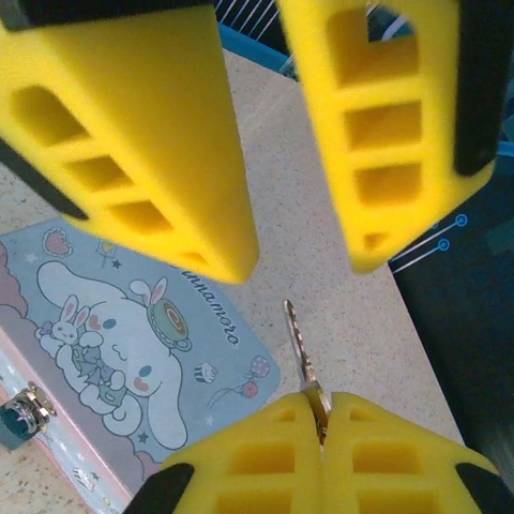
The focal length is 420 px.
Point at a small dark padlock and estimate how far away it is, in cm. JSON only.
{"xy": [11, 424], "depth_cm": 23.0}
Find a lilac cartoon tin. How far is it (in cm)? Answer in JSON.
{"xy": [111, 332], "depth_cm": 24.3}
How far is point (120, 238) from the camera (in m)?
0.083
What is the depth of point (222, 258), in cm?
8.9
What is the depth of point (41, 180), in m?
0.070
